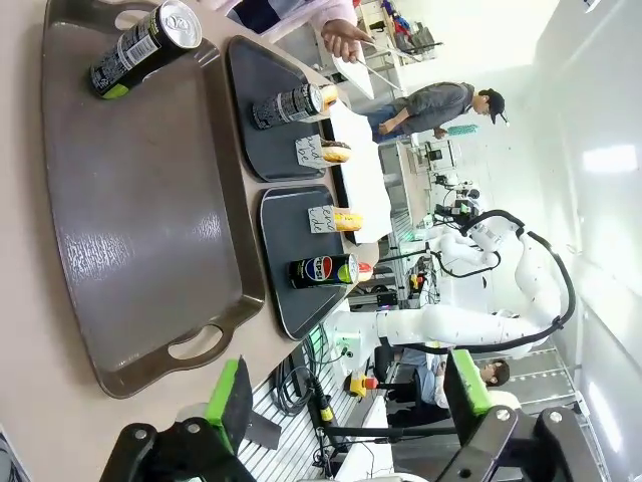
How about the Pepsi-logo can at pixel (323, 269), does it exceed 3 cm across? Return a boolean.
true
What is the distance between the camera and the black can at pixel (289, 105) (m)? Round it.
0.54 m
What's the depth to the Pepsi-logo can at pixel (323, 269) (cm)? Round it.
61 cm
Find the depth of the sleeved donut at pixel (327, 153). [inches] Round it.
29 in
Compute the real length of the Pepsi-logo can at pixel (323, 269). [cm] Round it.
12 cm
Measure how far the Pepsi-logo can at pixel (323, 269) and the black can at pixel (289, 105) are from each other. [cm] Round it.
28 cm
